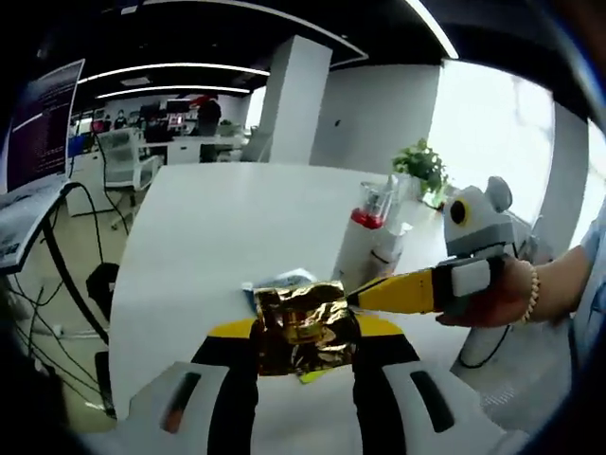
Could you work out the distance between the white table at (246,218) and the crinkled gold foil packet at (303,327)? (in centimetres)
About 37.8 cm.
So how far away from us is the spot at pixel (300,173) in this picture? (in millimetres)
About 1030 mm.
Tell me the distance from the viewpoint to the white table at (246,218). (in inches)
About 17.8 in.
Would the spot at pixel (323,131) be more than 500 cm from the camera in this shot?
Nope.
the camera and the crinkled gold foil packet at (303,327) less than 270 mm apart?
Yep.
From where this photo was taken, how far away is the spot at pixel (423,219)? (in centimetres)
About 74.8 cm.
